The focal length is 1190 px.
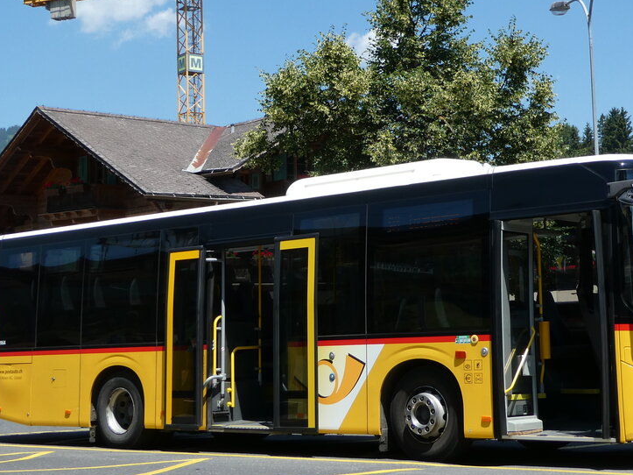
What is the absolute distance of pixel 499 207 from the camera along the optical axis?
41.6 ft

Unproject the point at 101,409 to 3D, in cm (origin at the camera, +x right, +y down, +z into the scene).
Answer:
(-307, 245, 1726)

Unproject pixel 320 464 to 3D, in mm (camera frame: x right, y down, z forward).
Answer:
(44, 2581, 13700)

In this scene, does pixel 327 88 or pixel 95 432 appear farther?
pixel 327 88

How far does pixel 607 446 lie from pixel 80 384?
24.7 feet

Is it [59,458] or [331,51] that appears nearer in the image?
[59,458]

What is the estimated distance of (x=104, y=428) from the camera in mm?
17178

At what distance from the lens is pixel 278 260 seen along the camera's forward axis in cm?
1483

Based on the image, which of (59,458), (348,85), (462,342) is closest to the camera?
(462,342)

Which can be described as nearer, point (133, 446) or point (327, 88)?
point (133, 446)

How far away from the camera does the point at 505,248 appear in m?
12.7

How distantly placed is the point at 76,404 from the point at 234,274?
3.59m

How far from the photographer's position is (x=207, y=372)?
51.3ft

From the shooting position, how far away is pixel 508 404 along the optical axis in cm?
1240

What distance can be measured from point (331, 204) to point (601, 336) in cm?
391

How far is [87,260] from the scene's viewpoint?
1742 cm

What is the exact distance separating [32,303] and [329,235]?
19.7ft

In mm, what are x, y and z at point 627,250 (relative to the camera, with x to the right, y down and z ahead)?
(3084, 129, 11649)

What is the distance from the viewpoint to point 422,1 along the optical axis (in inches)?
1216

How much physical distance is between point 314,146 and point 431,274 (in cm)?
1911

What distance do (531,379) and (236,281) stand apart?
458 centimetres

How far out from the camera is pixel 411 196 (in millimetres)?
13557

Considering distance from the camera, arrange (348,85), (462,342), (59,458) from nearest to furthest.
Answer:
1. (462,342)
2. (59,458)
3. (348,85)
